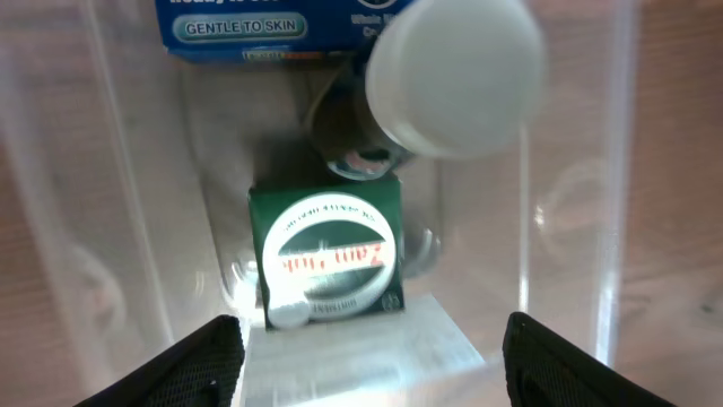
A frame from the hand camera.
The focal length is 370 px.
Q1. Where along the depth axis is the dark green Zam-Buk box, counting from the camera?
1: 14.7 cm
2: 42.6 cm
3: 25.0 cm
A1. 1

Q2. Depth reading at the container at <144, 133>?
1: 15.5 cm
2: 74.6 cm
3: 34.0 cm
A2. 1

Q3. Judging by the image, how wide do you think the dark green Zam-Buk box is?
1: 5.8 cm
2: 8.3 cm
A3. 1

